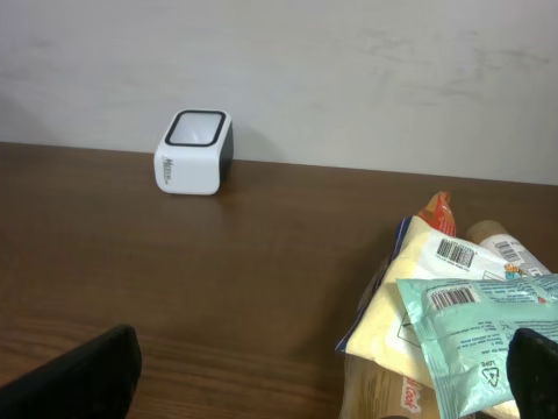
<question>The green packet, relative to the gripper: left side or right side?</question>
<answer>right</answer>
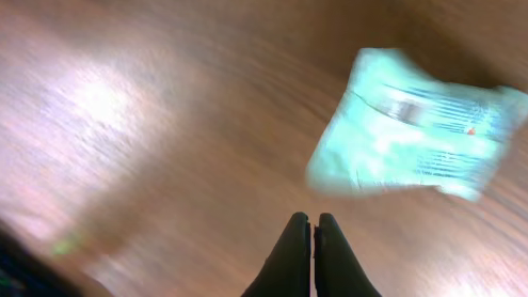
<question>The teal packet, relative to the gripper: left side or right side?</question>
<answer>right</answer>
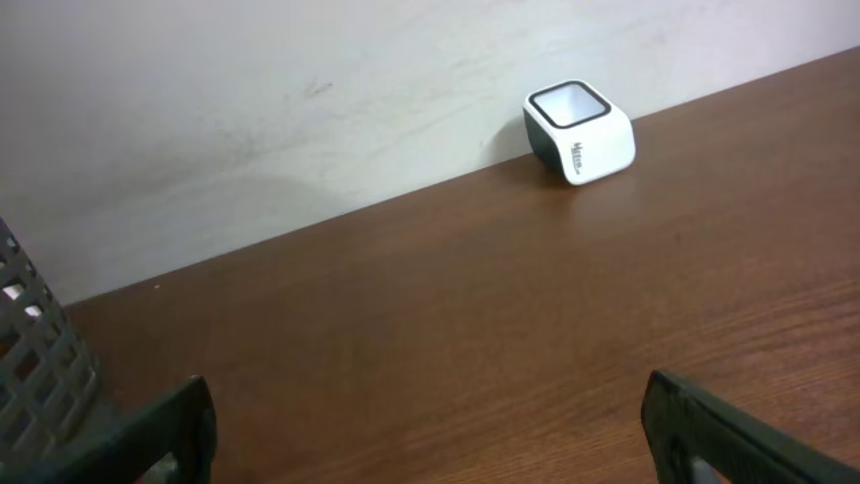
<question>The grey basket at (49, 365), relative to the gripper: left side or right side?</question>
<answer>left</answer>
